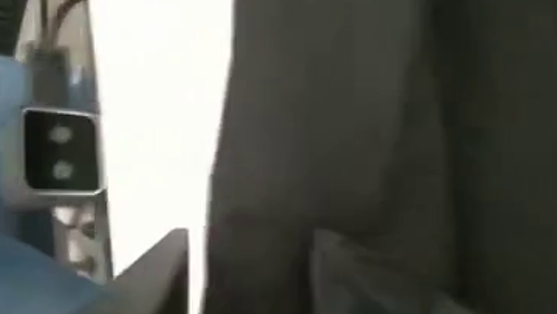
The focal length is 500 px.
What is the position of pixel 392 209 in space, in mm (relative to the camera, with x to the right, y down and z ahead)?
(27, 13, 127)

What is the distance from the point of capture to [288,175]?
0.389ft

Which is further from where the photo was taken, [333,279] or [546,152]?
[546,152]

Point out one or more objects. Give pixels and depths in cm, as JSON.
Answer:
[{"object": "cloth", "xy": [260, 268], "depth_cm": 11.4}]

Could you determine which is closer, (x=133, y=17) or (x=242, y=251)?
(x=242, y=251)

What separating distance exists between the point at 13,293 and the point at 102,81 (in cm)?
70.9

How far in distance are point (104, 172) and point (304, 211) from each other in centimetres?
15.7

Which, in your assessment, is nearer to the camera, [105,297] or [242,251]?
[105,297]

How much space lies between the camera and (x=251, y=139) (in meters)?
0.118

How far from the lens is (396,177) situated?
0.423 ft

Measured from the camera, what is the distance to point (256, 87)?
0.122 metres

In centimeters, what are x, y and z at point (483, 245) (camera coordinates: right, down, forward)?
(5.2, 2.3, 13.6)

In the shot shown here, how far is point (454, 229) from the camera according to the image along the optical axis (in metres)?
0.135

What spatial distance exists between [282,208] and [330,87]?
3.2cm

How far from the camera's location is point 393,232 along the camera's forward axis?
12.6 centimetres

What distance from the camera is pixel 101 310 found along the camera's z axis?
0.212 ft

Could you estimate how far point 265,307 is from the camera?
0.113 metres

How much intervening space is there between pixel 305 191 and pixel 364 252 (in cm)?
2.8
